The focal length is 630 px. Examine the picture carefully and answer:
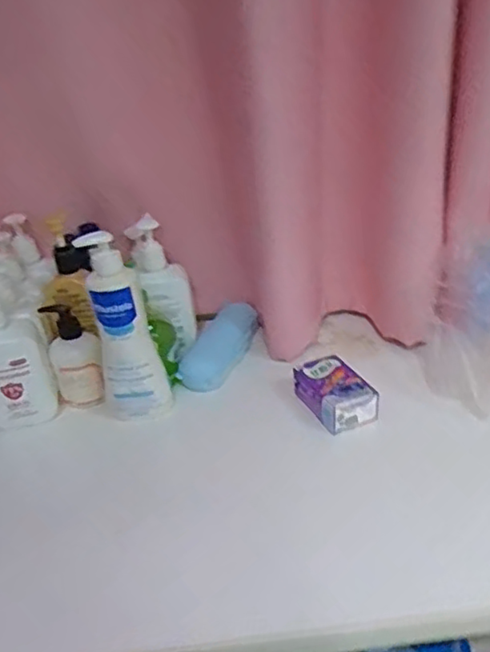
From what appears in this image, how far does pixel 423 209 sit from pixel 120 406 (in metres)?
0.50

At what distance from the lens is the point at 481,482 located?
0.82m

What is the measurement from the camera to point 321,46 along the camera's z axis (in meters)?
0.83

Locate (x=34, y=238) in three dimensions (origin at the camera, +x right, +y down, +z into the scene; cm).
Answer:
(-29.6, -11.5, 98.9)

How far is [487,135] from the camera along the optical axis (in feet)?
2.72

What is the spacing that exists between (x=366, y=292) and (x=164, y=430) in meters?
0.39

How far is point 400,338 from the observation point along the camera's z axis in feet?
3.20

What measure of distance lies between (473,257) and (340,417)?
28.3 cm

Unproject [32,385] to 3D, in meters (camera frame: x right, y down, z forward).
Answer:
(-0.263, 0.080, 0.826)

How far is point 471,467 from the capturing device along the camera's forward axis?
822 mm

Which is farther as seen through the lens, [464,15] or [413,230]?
[413,230]

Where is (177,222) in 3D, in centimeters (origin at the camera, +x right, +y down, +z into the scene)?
(-11.1, -17.0, 116.4)

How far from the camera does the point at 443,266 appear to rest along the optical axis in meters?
0.90

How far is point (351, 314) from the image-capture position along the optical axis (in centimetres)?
101.8

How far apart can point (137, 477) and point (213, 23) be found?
553 mm

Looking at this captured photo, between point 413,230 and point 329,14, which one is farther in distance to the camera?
point 413,230

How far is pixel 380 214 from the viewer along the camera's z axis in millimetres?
948

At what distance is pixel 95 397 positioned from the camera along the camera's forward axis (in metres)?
0.87

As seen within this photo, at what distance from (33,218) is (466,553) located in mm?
763

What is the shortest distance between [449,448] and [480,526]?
12.3 centimetres
